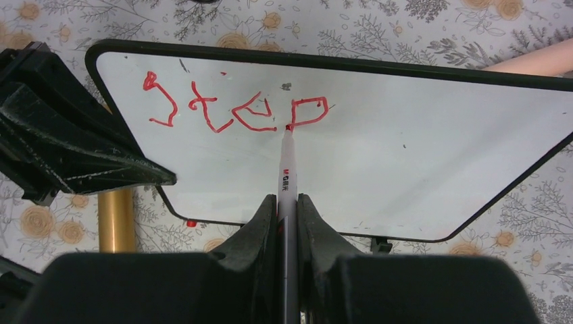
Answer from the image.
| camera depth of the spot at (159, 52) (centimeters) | 15.7 |
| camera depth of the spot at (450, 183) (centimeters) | 22.8 |
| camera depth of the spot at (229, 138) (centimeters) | 20.8 |
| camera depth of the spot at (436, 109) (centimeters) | 17.3 |
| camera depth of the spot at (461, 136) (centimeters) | 18.8 |
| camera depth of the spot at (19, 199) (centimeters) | 33.7 |
